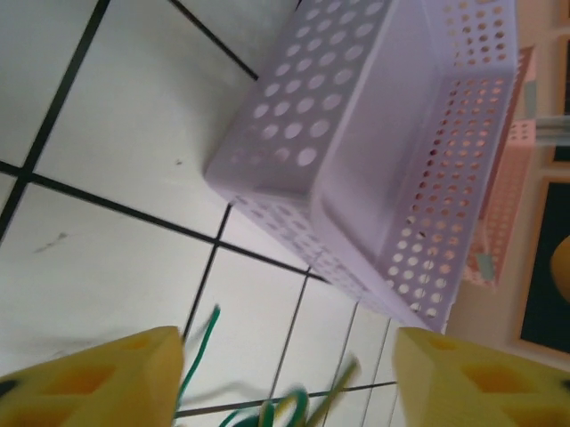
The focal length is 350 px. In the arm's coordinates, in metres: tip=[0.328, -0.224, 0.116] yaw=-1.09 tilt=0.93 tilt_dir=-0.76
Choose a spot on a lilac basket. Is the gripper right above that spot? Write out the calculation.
Lilac basket: pixel (357, 150)
Spot straight below the gripper: (106, 263)
Error right in the image: about 0.216 m
Error up in the image: about 0.047 m
Image right, in the arm's axes = (cos(yaw), sin(yaw)) = (cos(-1.09), sin(-1.09)) = (0.462, -0.887)
Image up, in the arm's axes = (-sin(yaw), cos(yaw)) = (0.887, 0.462)
Move = error right * image right + error up * image up = 0.216 * (0.462, -0.887) + 0.047 * (0.887, 0.462) = (0.141, -0.170) m
Target = tip + move = (0.328, -0.224) + (0.141, -0.170) = (0.469, -0.394) m
Length of the move = sqrt(0.141^2 + (-0.170)^2) = 0.221 m
Lined up (within 0.02 m)? 0.221 >= 0.02, so no
